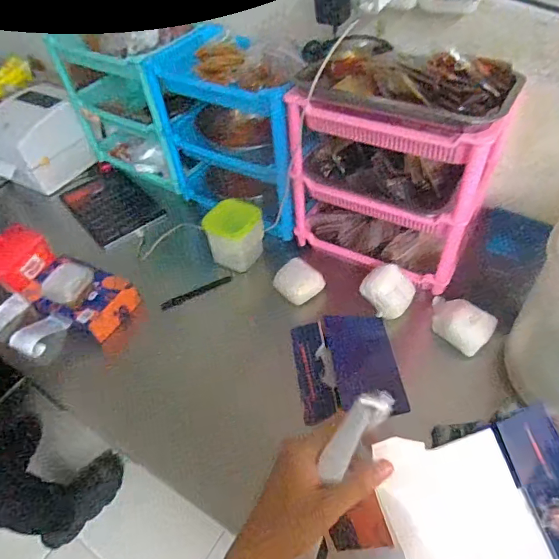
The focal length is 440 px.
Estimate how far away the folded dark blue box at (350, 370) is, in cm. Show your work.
Opposite edges: (331, 315), (346, 410)
Actual span: about 15.5 cm
Span in the image = sqrt((346 - 331)^2 + (410 - 315)^2) = 96 px
Distance = focal length * actual span / span in the image = 440 * 15.5 / 96 = 71.0 cm
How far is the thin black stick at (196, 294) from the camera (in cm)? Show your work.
Opposite edges: (160, 308), (232, 278)
Actual span: about 15.0 cm
Span in the image = sqrt((232 - 160)^2 + (308 - 278)^2) = 78 px
Distance = focal length * actual span / span in the image = 440 * 15.0 / 78 = 84.6 cm
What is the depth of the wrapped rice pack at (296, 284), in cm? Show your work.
Opposite edges: (282, 266), (315, 296)
Actual span: about 8.3 cm
Span in the image = sqrt((315 - 282)^2 + (296 - 266)^2) = 45 px
Distance = focal length * actual span / span in the image = 440 * 8.3 / 45 = 81.2 cm
